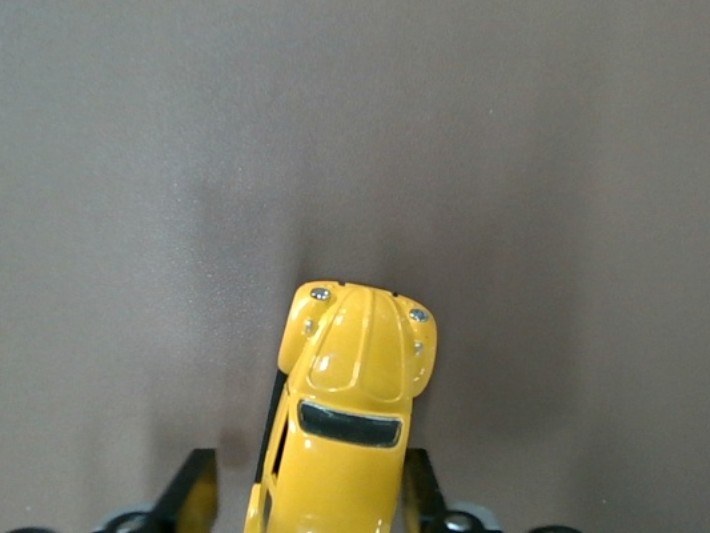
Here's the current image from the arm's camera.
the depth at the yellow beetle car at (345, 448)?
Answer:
~0.137 metres
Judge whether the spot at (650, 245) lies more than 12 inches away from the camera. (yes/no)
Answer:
no
